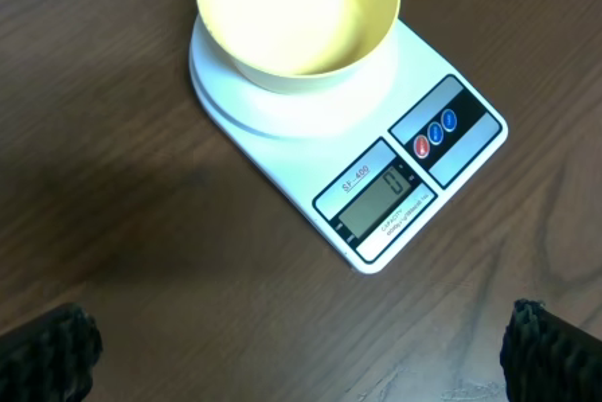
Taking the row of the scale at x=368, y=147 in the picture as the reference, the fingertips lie below it.
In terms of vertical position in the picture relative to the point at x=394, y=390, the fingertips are further up.
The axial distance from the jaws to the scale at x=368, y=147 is 20 cm.
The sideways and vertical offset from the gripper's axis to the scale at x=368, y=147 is 4 cm right and 4 cm down.
